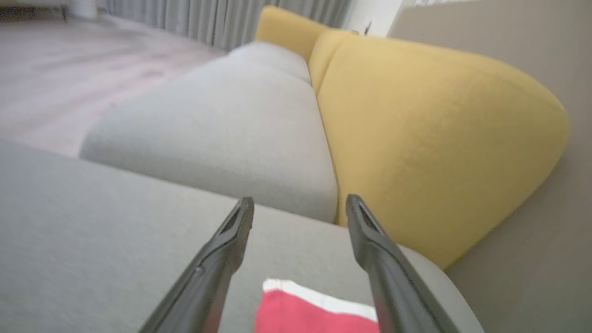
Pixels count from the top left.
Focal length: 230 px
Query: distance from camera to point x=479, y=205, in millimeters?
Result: 428 mm
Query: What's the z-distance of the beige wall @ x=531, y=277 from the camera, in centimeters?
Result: 41.1 cm
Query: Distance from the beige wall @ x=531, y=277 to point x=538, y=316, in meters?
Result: 0.068 m
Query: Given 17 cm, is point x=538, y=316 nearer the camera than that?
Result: no
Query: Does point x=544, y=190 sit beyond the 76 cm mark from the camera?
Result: no
